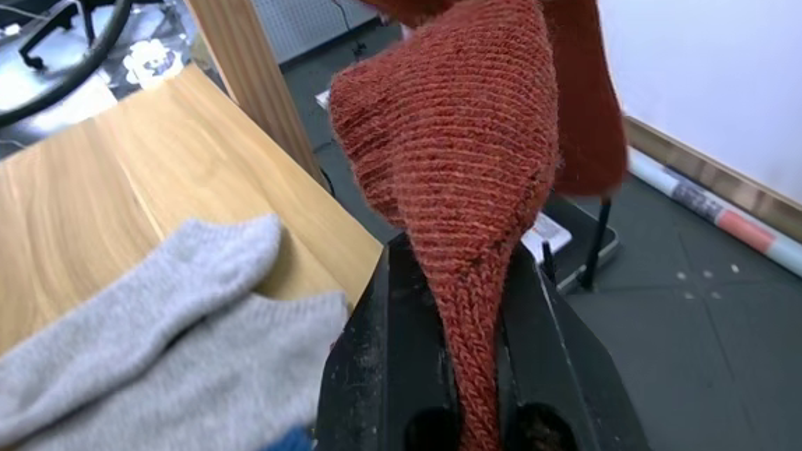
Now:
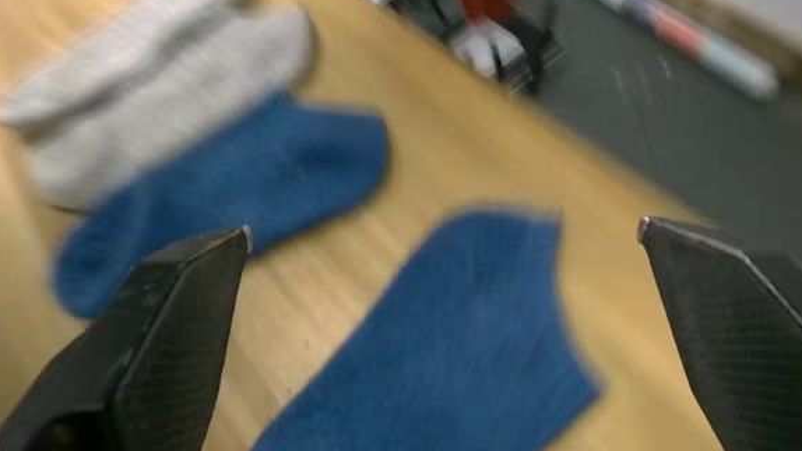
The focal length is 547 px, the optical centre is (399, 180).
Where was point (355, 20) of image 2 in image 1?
hidden
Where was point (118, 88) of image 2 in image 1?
[100, 394]
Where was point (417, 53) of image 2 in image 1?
hidden
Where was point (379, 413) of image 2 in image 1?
out of view
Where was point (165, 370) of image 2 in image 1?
on the gripper
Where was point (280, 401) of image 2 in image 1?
out of view
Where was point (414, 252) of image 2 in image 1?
out of view
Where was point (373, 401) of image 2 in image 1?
out of view
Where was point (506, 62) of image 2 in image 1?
[554, 249]
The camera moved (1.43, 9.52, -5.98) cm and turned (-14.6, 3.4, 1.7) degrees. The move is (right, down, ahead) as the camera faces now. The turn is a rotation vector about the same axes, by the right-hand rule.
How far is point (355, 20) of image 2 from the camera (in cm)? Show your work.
In image 1: hidden, so can't triangulate
Estimated depth ~ 33.7 cm
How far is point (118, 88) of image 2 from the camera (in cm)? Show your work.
In image 1: (100, 394)
Lens distortion: small
Corrected for the turn = (100, 394) rotated by (14.6, -3.4, -1.7) degrees = (82, 258)
Shift in y = 258 - 88 = 170 px
Pixels from centre = 258 - 180 = 78 px
Depth = (focal length * move down - pixels from centre * move ahead) / shift = (547 * 9.52 - 78 * (-5.98)) / 170 = (5207.44 - (-466.44)) / 170 = 5673.88 / 170 = 33.4 cm
